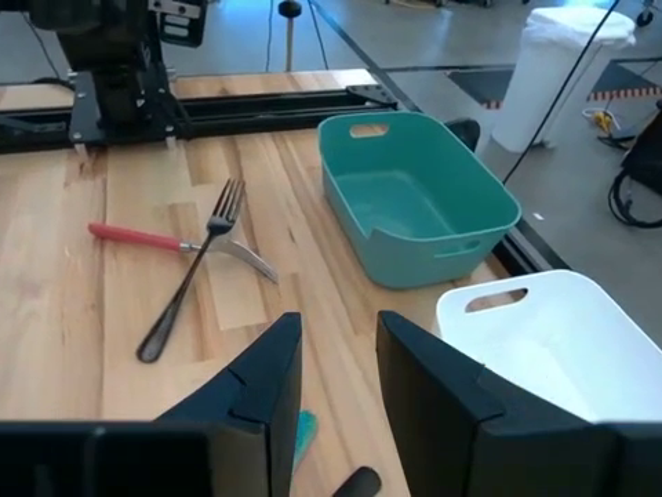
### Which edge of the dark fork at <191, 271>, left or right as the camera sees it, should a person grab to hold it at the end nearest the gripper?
right

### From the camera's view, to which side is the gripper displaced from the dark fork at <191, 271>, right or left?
right

